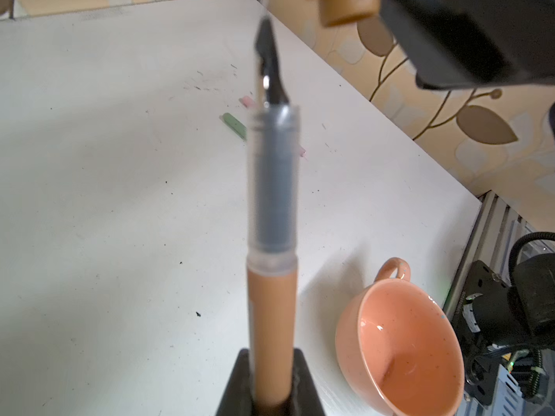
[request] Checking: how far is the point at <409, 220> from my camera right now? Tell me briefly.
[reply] Approximately 0.441 metres.
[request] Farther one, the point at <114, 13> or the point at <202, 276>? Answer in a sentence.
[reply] The point at <114, 13> is farther.
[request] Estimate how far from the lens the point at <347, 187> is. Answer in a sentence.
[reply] I'd estimate 0.429 metres.
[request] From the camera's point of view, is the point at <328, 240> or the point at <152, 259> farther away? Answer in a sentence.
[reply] My answer is the point at <328, 240>.
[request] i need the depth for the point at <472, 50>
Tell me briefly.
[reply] Around 0.079 metres.
